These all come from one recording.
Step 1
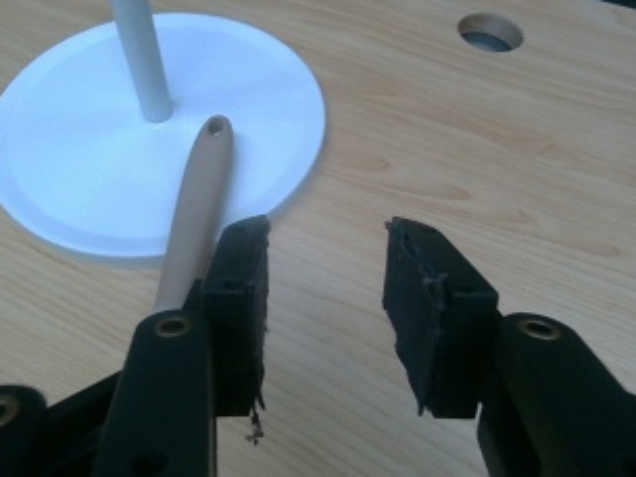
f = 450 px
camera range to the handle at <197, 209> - 223 mm
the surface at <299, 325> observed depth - 224 mm
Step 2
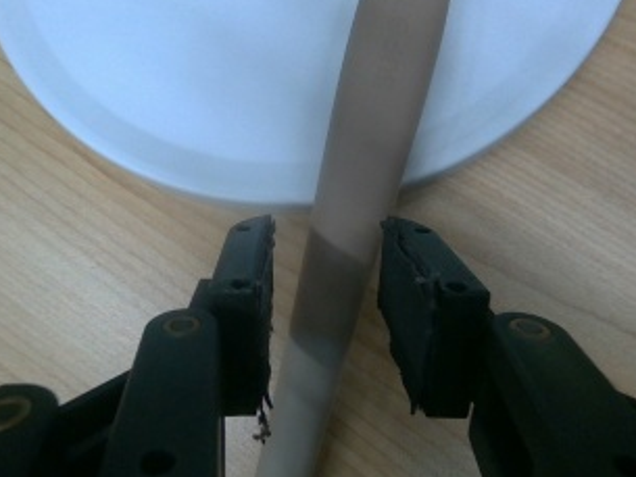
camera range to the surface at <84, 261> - 138 mm
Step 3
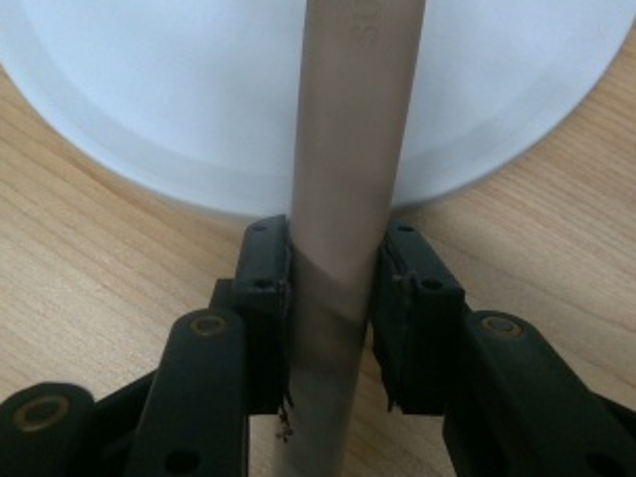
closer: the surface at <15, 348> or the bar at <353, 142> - the bar at <353, 142>
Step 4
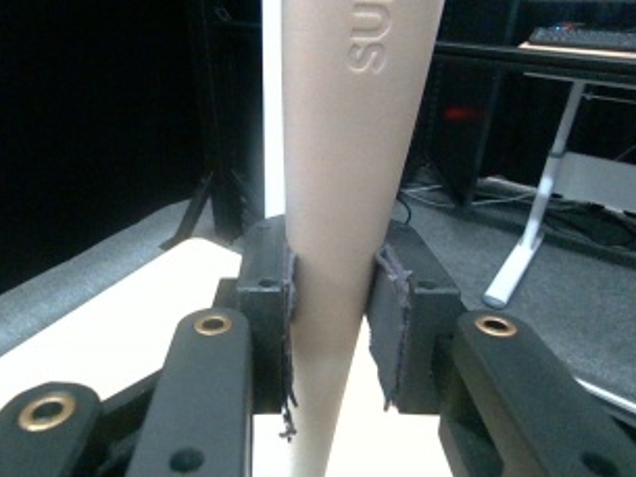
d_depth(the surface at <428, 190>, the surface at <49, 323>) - 723 mm
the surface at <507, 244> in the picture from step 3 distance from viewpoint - 135 mm
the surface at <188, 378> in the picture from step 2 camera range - 59 mm
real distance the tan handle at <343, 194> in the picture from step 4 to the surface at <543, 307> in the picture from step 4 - 1508 mm
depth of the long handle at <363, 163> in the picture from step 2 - 92 mm
